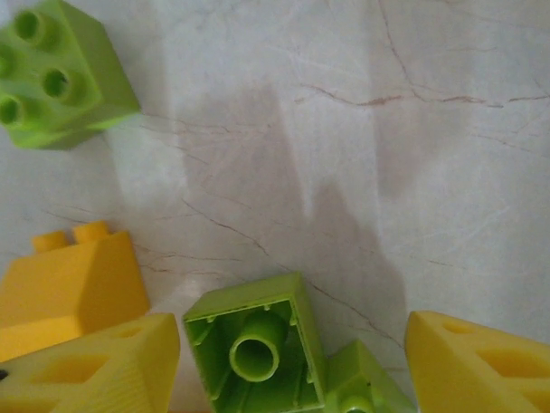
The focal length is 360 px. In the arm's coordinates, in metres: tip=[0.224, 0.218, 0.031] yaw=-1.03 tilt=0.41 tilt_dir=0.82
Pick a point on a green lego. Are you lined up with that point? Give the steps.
Green lego: pixel (65, 87)
Spot straight below the gripper: (290, 331)
Error right in the image ≈ -0.061 m
Error up in the image ≈ 0.066 m
Image right, in the arm's axes = (cos(yaw), sin(yaw)) = (cos(-1.03), sin(-1.03)) = (0.515, -0.857)
Image up, in the arm's axes = (-sin(yaw), cos(yaw)) = (0.857, 0.515)
Move = error right * image right + error up * image up = -0.061 * (0.515, -0.857) + 0.066 * (0.857, 0.515) = (0.025, 0.086) m
Goal = tip + move = (0.224, 0.218) + (0.025, 0.086) = (0.249, 0.304) m
Distance to move = sqrt(0.025^2 + 0.086^2) = 0.090 m
Lined up (within 0.02 m)? 0.090 >= 0.02, so no
